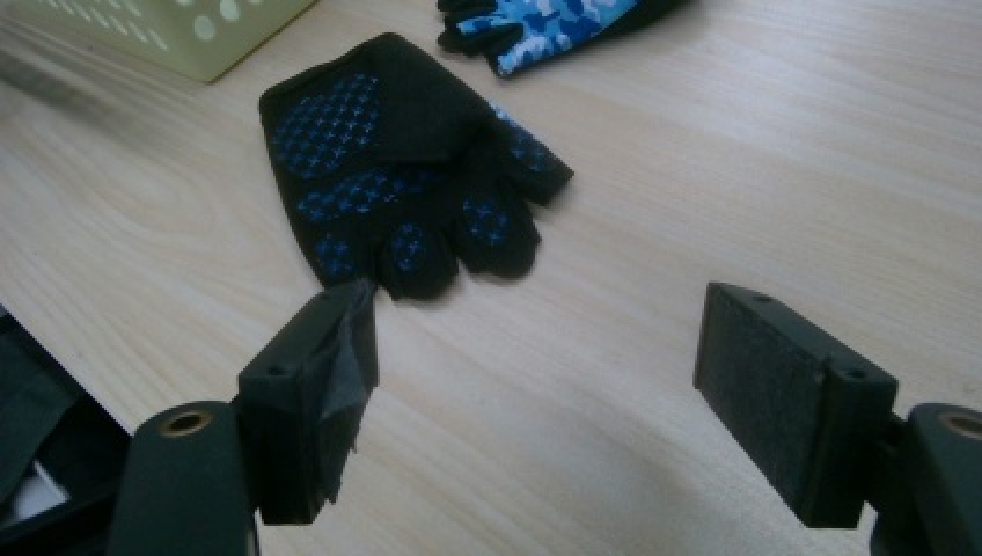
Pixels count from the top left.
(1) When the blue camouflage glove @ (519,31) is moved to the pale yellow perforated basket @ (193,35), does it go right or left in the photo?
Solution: Left.
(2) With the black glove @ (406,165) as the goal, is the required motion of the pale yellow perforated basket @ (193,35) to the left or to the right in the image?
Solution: Right.
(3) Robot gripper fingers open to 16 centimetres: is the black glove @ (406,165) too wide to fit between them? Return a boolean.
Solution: False
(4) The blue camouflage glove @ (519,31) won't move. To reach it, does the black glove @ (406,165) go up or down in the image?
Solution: Up.
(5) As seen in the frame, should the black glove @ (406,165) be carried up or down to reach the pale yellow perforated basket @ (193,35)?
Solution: Up.
